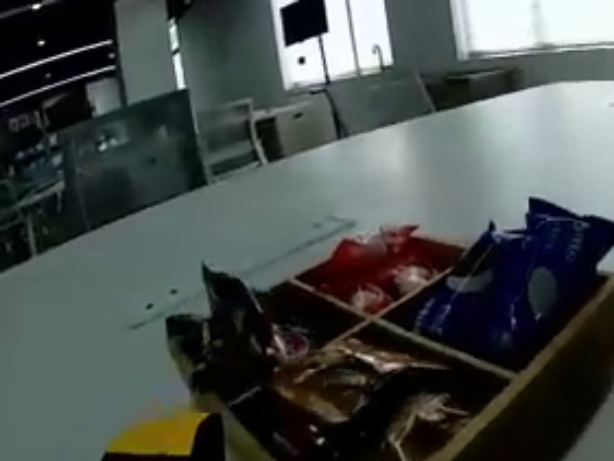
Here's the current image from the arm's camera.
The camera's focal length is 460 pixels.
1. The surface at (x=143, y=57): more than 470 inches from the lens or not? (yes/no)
No
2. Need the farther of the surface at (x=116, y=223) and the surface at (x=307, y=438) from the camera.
surface at (x=116, y=223)
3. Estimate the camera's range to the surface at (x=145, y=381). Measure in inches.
13.3
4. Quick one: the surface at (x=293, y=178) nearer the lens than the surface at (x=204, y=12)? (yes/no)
Yes
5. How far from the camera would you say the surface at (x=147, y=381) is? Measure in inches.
13.2
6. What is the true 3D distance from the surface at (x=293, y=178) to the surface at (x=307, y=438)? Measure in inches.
29.0
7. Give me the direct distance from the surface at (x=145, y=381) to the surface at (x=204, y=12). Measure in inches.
247.7
